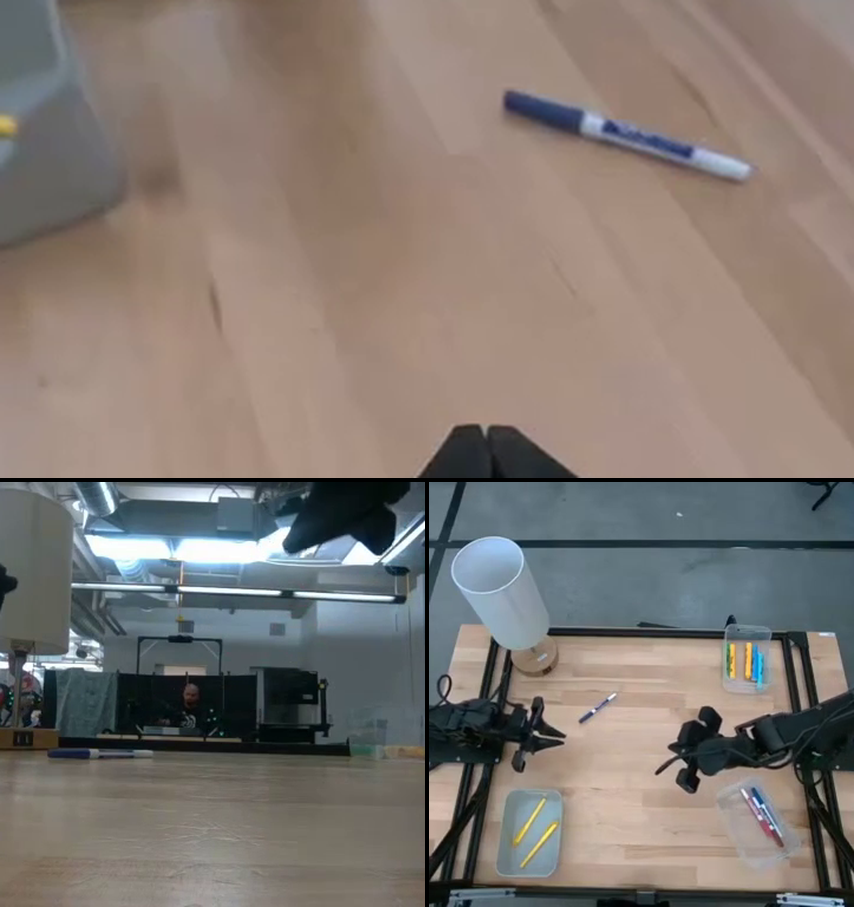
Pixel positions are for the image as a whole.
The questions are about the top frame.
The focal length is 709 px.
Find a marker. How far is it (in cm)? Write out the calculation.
Location: (626, 133)
Endpoints: (505, 100), (751, 172)
Apparent span = sqrt((751 - 505)**2 + (172 - 100)**2) = 256 px
True span ~ 14.1 cm
Depth = focal length * true span / apparent span = 709 * 14.1 / 256 = 39.1 cm
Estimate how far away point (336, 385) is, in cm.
33.5
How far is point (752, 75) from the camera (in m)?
0.415
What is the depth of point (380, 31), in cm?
46.0
